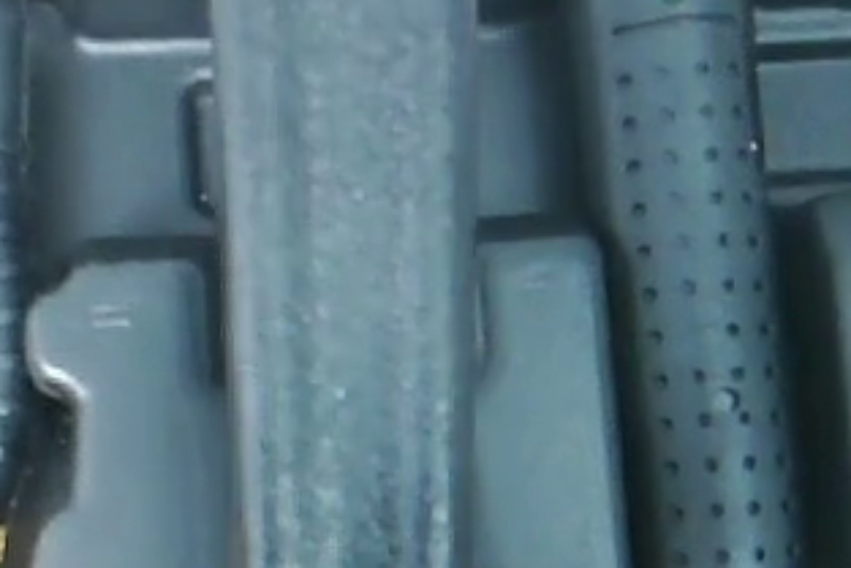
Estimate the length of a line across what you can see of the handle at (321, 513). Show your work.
Real size ≈ 1.7 cm
Endpoints: (240, 513), (463, 513)
Size in pixels = 463 - 240 = 223 px
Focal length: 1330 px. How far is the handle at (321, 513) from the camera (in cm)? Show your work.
Depth = focal length · real size / size in pixels = 1330 · 1.7 / 223 = 10.1 cm
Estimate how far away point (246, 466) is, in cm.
10.4
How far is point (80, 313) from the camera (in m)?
0.151
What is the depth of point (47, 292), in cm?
15.4
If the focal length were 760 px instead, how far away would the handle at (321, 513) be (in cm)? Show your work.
Depth = focal length · real size / size in pixels = 760 · 1.7 / 223 = 5.8 cm
